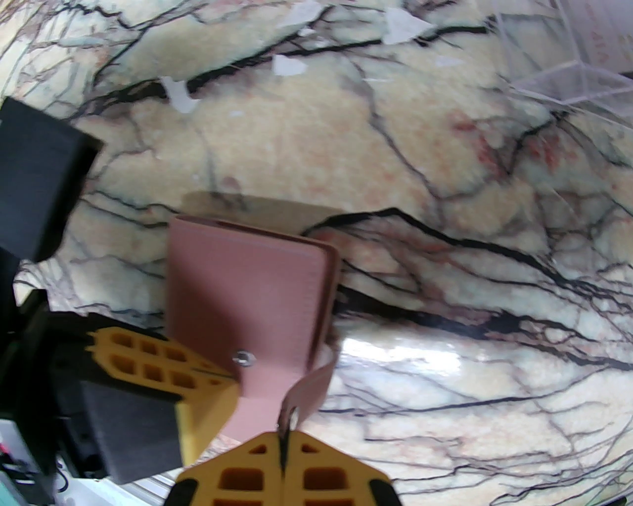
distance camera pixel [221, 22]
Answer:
5.2 inches.
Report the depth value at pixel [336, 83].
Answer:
4.9 inches.
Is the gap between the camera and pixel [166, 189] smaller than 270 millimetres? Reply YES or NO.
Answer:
YES.
